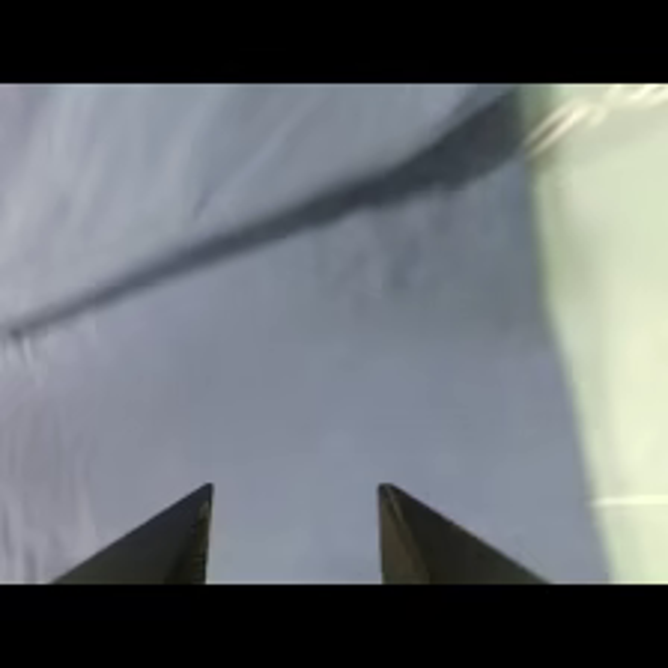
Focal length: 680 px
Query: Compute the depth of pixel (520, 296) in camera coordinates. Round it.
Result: 9 inches from the camera.
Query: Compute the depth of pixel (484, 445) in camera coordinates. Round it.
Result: 10 inches from the camera.
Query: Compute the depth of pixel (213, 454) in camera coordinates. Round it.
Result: 14 inches from the camera.
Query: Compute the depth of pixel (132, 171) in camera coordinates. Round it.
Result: 14 inches from the camera.
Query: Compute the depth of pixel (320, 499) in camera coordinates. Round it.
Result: 12 inches from the camera.
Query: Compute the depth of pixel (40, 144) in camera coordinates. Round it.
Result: 16 inches from the camera.
